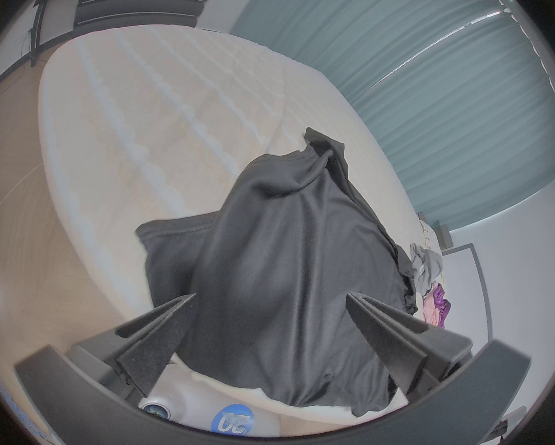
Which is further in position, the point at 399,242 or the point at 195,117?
the point at 399,242

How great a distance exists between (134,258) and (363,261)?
32.1cm

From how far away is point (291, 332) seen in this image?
140 millimetres

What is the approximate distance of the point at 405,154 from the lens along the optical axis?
116.7 centimetres

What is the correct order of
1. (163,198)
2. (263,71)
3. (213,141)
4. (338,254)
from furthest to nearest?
(263,71) → (338,254) → (213,141) → (163,198)

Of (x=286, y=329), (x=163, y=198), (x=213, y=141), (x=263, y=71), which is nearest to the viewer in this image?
(x=163, y=198)

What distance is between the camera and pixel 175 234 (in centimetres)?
11.2

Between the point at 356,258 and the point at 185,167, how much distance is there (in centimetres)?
27.7

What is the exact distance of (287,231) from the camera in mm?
180

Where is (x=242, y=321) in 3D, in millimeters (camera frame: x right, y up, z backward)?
(-29, -81, -119)

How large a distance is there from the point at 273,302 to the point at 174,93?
27.1cm

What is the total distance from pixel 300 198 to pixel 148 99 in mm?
227

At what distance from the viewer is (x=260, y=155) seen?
19.1cm

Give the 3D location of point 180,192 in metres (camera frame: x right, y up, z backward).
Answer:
(-0.087, 0.026, -0.128)

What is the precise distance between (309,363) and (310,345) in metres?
0.02

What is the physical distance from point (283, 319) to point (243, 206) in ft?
0.37

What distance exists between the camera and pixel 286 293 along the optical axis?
15.3 centimetres

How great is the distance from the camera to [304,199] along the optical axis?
8.34 inches

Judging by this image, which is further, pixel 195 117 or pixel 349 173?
pixel 349 173

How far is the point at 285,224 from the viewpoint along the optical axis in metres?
0.18

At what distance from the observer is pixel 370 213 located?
1.106 ft

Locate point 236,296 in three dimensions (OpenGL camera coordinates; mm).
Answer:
(-33, -61, -124)
